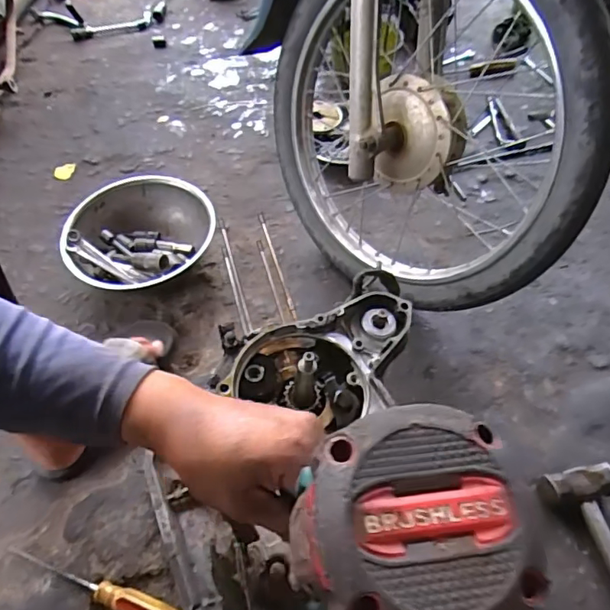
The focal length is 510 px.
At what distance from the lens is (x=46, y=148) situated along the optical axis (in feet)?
3.869

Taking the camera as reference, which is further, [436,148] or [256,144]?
[256,144]

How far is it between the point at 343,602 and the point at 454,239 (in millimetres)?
929

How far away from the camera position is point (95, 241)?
37.24 inches

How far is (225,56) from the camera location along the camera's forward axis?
1371mm

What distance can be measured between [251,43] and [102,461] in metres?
0.758

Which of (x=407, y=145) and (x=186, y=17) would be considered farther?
(x=186, y=17)

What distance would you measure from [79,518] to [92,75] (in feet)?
3.675

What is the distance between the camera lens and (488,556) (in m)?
0.127

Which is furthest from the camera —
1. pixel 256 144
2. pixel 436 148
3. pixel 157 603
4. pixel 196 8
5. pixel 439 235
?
pixel 196 8

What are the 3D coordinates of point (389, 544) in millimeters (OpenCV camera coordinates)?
(21, 60, 126)

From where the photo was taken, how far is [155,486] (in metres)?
0.682

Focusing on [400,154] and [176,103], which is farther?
[176,103]

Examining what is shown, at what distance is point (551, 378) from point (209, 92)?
40.05 inches

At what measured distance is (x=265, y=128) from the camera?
1.233 meters

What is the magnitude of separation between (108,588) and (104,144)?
36.96 inches

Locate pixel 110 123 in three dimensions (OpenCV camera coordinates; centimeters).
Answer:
(-47.0, -43.9, 122.6)

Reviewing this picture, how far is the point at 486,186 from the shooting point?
1066 millimetres

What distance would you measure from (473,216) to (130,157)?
758 mm

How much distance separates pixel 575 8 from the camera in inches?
20.64

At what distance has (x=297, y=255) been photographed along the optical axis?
3.184 ft

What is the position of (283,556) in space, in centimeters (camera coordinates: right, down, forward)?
(-1.5, 18.0, 36.1)

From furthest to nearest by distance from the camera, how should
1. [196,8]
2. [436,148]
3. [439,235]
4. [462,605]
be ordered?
1. [196,8]
2. [439,235]
3. [436,148]
4. [462,605]
